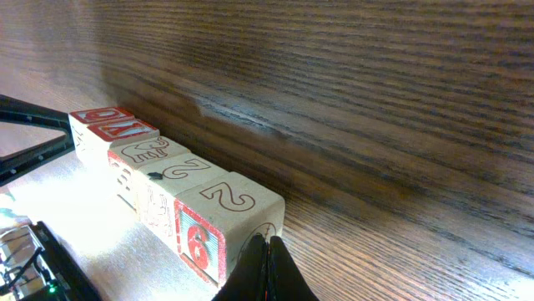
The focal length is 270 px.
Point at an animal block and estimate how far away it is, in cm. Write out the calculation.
Pixel: (184, 170)
Edge pixels: (147, 226), (192, 154)
Apparent span = √((192 − 147)² + (226 − 154)²) = 85 px
Actual span ≈ 3.8 cm
Depth = focal length × actual span / apparent span = 270 × 3.8 / 85 = 12.1 cm
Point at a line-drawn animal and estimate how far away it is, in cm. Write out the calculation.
Pixel: (147, 150)
Edge pixels: (129, 157), (169, 144)
Apparent span = √((169 − 129)² + (157 − 144)²) = 42 px
Actual span ≈ 2.1 cm
Depth = focal length × actual span / apparent span = 270 × 2.1 / 42 = 13.5 cm
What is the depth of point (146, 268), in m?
0.239
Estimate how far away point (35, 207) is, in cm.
54.3
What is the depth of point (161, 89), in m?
0.149
